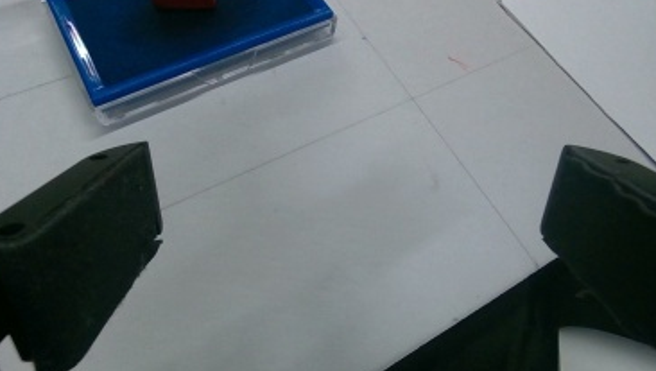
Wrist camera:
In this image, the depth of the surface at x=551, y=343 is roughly 0.168 m.
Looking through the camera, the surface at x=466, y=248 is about 0.183 m away.
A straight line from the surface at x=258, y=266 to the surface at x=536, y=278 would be 0.128 m long.
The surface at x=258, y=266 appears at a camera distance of 0.170 m.
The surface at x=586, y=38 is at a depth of 0.250 m.
